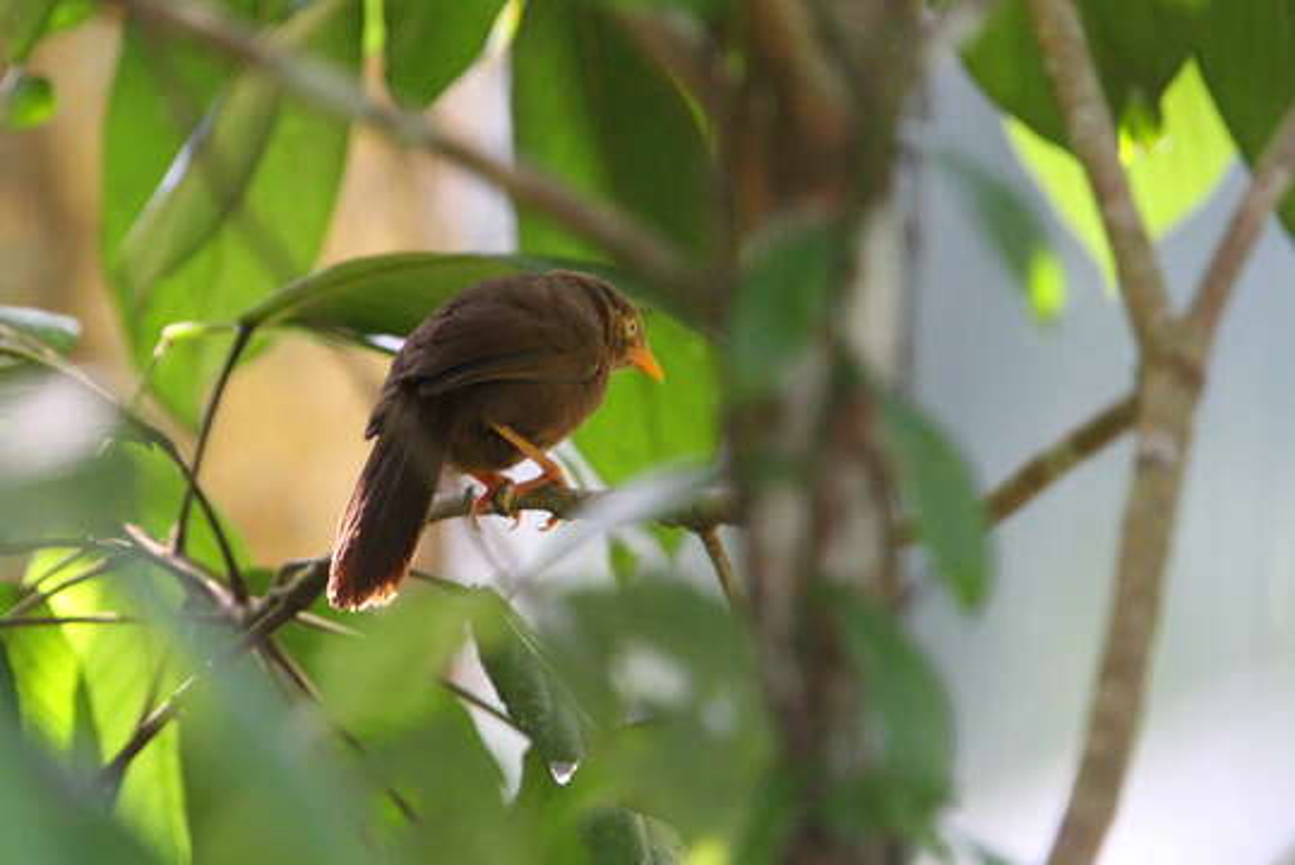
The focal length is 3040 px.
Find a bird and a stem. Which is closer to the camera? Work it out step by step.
Bird: at (479, 409), depth ~ 149.4 cm
Stem: at (203, 452), depth ~ 124.8 cm
Compare the depths: 124.8 < 149.4
Closer: stem
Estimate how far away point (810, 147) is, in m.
0.815
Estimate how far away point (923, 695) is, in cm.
80.1
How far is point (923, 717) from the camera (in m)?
0.800
